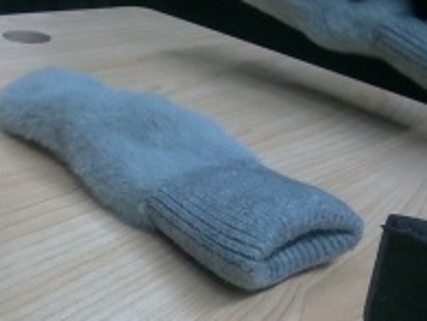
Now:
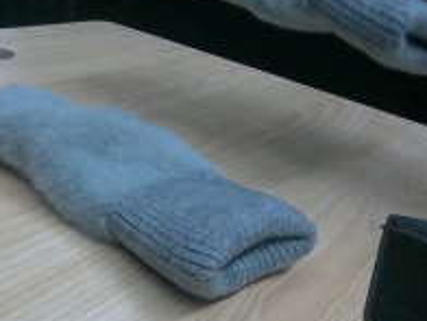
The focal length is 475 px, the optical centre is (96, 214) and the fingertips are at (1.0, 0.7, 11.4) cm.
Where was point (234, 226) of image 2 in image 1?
[279, 216]
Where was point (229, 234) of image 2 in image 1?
[274, 225]
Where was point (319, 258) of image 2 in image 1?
[363, 253]
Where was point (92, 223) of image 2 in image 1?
[131, 209]
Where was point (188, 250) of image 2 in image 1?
[231, 239]
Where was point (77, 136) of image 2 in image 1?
[117, 120]
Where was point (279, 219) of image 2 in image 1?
[325, 211]
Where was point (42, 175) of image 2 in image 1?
[81, 159]
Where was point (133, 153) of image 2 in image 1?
[173, 140]
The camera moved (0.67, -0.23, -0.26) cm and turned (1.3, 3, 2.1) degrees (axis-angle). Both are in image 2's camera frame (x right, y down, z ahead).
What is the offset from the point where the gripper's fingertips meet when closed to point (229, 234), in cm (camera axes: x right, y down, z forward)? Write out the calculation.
Same point in image 1: (274, 225)
Lens distortion: small
With the camera's turn undone = (274, 225) rotated by (-1.3, -3, -2.1) degrees = (247, 230)
Disparity in x = 247 - 229 = 18 px
Pixels from centre = 247 - 96 = 151 px
Depth = (focal length * move right - pixels from centre * move ahead) / disparity = (475 * 0.67 - 151 * (-0.26)) / 18 = (318.25 - (-39.26)) / 18 = 357.51 / 18 = 19.9 cm
Right of the camera = (x - centre x) * depth / focal length = (229 - 96) * 19.9 / 475 = 5.6 cm
Down from the camera = (y - centre y) * depth / focal length = (234 - 214) * 19.9 / 475 = 0.8 cm
Offset = (right, down, depth) - fingertips = (5.6, 0.8, 19.9) - (1.0, 0.7, 11.4) = (4.6, 0.1, 8.5) cm
Between the fingers? no
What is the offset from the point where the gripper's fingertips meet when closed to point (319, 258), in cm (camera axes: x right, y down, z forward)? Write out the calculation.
Same point in image 1: (363, 253)
Lens distortion: small, but there's too little parallax to triangulate reliably
Estimated depth ~ 24.4 cm
Right of the camera = (x - centre x) * depth / focal length = (319 - 96) * 24.4 / 475 = 11.5 cm
Down from the camera = (y - centre y) * depth / focal length = (258 - 214) * 24.4 / 475 = 2.3 cm
Offset = (right, down, depth) - fingertips = (11.5, 2.3, 24.4) - (1.0, 0.7, 11.4) = (10.5, 1.6, 13.0) cm
Between the fingers? no
